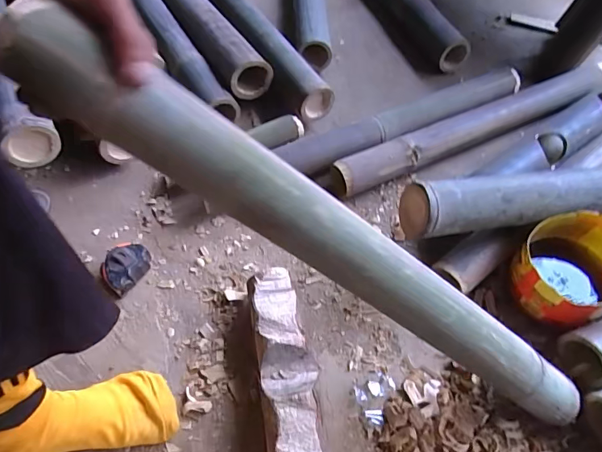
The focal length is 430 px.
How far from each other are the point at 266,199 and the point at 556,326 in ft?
1.56

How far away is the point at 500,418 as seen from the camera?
525 millimetres

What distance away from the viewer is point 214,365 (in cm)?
56.6

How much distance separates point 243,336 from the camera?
58.7cm

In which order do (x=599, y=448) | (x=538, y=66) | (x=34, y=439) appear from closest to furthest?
(x=34, y=439), (x=599, y=448), (x=538, y=66)

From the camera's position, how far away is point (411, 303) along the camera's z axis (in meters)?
0.39

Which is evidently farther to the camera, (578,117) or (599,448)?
(578,117)

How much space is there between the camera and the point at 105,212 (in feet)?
2.31

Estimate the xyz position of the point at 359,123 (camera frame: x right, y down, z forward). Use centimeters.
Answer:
(10.2, -17.8, 73.7)

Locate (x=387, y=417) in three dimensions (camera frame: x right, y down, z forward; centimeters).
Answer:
(10.8, 23.8, 53.1)

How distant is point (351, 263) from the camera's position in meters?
0.37

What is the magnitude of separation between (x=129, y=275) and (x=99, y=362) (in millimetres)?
119

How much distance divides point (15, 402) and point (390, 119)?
63.3 cm

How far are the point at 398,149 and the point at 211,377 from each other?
0.44 m

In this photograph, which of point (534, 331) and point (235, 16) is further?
point (235, 16)

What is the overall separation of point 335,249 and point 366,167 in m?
0.36

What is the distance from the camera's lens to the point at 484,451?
1.675ft

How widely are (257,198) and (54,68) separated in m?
0.15

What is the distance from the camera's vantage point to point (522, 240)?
60.2 cm

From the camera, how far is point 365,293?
0.39m

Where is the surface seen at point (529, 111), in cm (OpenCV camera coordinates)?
(41.5, -20.8, 76.4)

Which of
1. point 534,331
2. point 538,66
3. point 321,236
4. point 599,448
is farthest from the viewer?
point 538,66

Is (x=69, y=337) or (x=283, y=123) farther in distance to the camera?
(x=283, y=123)
